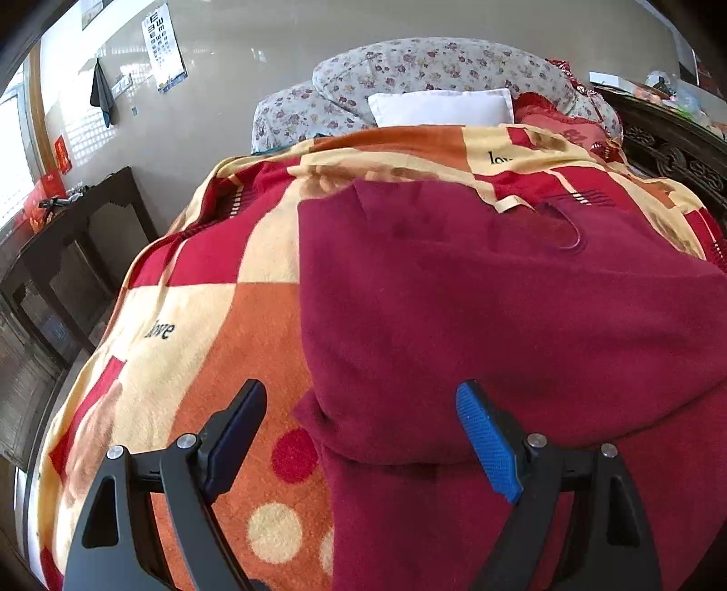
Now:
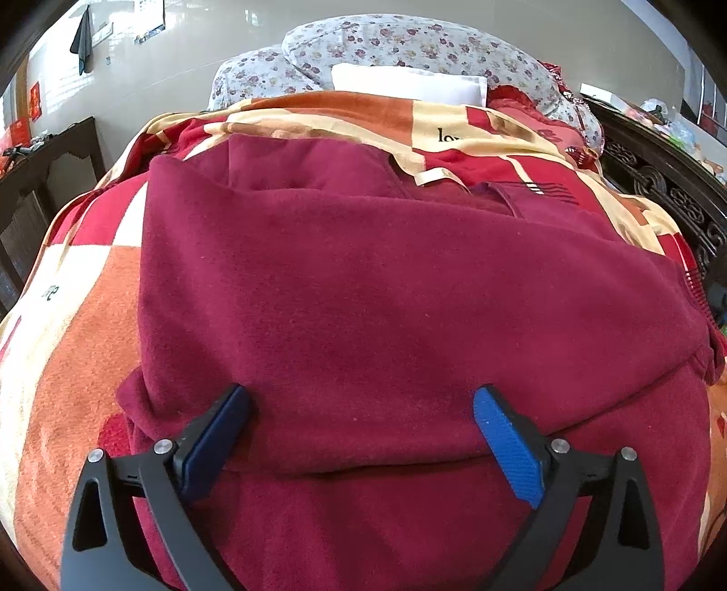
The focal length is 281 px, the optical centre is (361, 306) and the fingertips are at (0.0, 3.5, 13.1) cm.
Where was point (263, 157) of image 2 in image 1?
[388, 199]
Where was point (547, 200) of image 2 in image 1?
[593, 208]
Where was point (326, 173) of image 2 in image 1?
[441, 212]
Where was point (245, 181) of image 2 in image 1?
[384, 222]
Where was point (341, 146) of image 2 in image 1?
[441, 187]
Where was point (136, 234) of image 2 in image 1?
[262, 271]
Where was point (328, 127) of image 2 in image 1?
[404, 164]
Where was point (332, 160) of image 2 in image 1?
[441, 201]
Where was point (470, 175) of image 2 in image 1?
[529, 195]
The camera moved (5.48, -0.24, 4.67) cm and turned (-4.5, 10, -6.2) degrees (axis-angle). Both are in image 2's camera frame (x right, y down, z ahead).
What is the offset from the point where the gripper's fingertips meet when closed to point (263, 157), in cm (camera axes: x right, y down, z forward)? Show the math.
Same point in image 1: (388, 199)
Lens distortion: too large to triangulate
Estimated depth ~ 14.7 cm
Right of the camera ~ -6.0 cm
Down from the camera ~ -9.1 cm
From the fingertips = (right, down, depth) - fingertips = (-6.0, -9.1, 14.7) - (0.0, 3.5, 13.1) = (-6.0, -12.6, 1.6) cm
Is that point where the fingertips would close? no
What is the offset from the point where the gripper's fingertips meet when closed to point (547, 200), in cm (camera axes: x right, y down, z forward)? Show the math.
Same point in image 1: (593, 208)
Lens distortion: significant, but it mostly cancels in the depth
Without the rotation = (593, 208) rotated by (4.5, -10, 6.2) degrees = (534, 217)
Parallax in y = 217 - 200 = 17 px
Pixels from centre = 217 - 306 = -89 px
Depth = (focal length * move down - pixels from centre * move ahead) / parallax = (281 * (-0.24) - (-89) * 4.67) / 17 = (-67.44 - (-415.63)) / 17 = 348.19 / 17 = 20.5 cm
Right of the camera ~ 17.2 cm
Down from the camera ~ -9.9 cm
From the fingertips = (right, down, depth) - fingertips = (17.2, -9.9, 20.5) - (0.0, 3.5, 13.1) = (17.2, -13.4, 7.4) cm
Is that point where the fingertips would close? no
